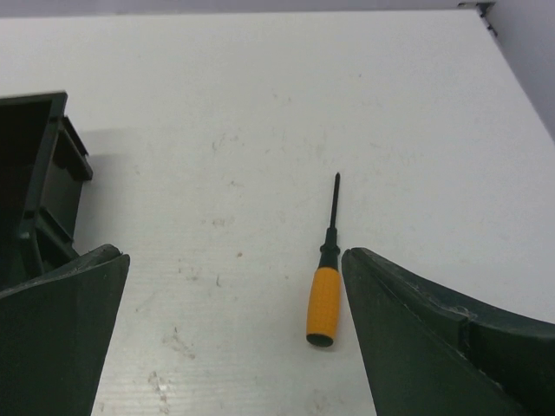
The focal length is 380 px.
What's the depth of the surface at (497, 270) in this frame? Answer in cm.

roughly 31.7 centimeters

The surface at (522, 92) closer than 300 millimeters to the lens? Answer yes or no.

no

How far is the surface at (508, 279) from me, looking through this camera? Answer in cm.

roughly 31.3 centimeters

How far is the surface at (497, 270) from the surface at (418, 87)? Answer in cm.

roughly 22.1 centimeters

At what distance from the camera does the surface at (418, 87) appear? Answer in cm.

roughly 43.7 centimeters

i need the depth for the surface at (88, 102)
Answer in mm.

roughly 401 millimeters

